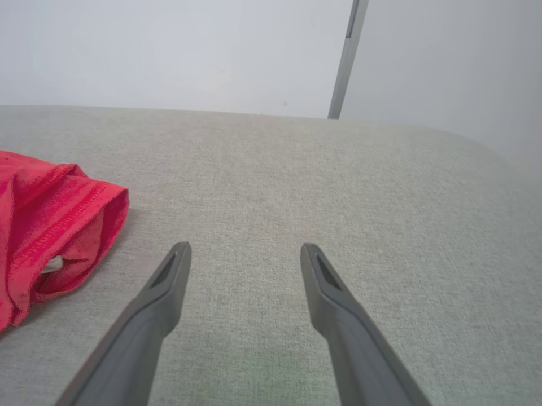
Estimate the distance between the camera and the spot at [62, 51]. Answer in metres. 0.536 m
Give me the depth of the spot at [14, 213]. Answer in metres. 0.138 m
Tell me how far it is between the spot at [62, 51] and the spot at [1, 98]. Answer in metres. 0.231 m
Is the spot at [167, 121] more in the foreground than the spot at [1, 98]? (yes/no) yes
In this image, is the spot at [455, 171] over 0.2 m away from the camera? (yes/no) yes
